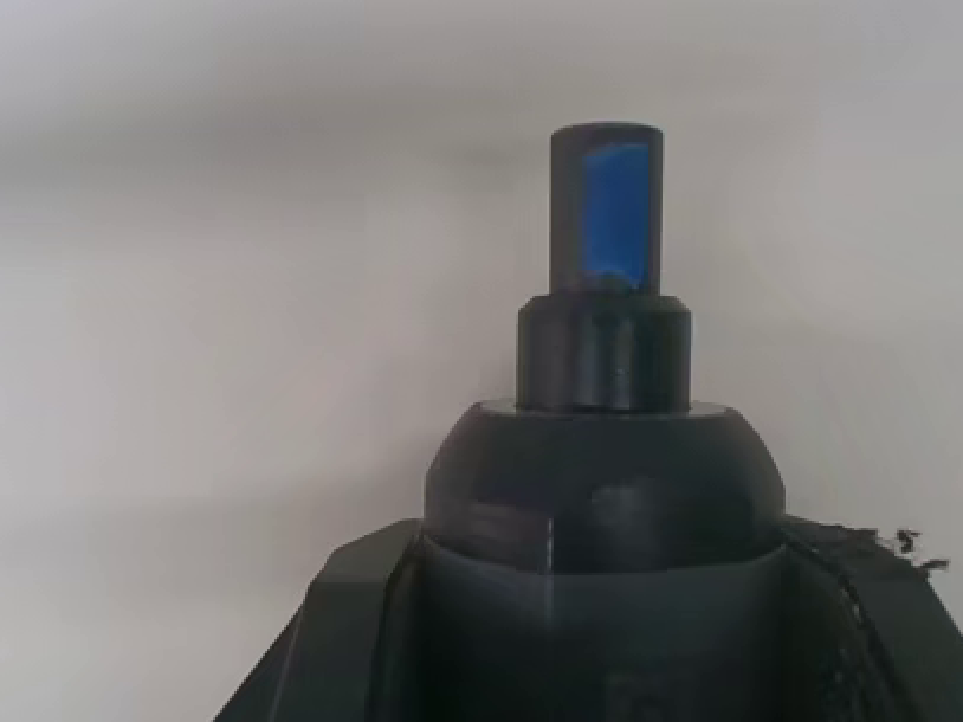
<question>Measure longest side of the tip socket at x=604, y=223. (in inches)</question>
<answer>0.6 in</answer>
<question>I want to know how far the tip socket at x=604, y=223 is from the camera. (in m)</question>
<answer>0.082 m</answer>
